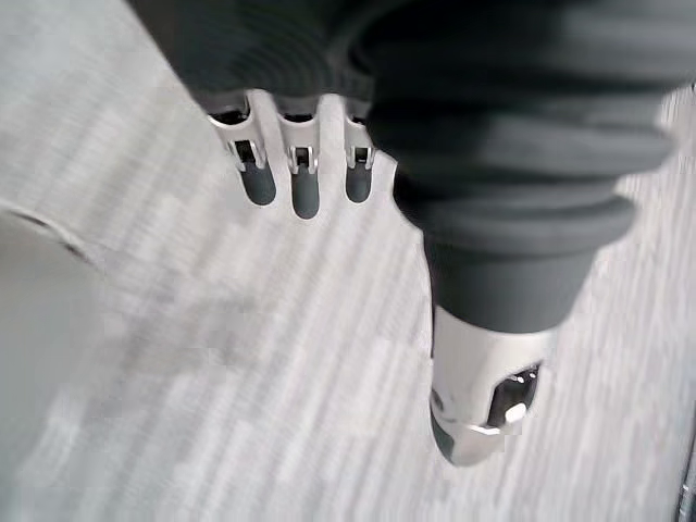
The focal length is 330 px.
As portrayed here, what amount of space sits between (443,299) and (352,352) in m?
0.690

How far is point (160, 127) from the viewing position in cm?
49.3

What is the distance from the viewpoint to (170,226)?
50.8 cm

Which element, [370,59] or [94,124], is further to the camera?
[94,124]

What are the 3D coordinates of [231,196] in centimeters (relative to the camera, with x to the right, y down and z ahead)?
(-21.5, -12.6, 55.9)

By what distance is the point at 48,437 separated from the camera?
17.13 inches

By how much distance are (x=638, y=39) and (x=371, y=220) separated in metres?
0.688

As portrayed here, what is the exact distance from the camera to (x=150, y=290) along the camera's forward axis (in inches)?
19.64

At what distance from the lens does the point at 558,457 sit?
137.9cm

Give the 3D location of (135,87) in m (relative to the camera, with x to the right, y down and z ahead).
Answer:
(-0.318, -0.261, 0.472)

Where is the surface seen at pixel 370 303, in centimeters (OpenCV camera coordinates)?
(2.9, 7.7, 75.3)

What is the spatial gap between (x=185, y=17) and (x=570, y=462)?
1.936m

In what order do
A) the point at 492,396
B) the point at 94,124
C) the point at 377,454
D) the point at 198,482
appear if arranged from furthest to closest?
the point at 377,454, the point at 198,482, the point at 94,124, the point at 492,396

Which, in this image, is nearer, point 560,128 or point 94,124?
point 560,128

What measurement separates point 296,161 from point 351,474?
2.620 feet

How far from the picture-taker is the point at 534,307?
6.8 cm

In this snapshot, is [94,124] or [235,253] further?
[235,253]

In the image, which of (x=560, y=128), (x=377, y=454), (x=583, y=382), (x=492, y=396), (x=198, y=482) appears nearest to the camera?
(x=560, y=128)

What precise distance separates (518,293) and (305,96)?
7.4 cm

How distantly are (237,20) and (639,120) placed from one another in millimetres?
87

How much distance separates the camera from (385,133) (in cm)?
7.1

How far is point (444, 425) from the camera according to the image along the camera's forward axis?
0.487 ft

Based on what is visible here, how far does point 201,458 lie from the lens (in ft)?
1.840
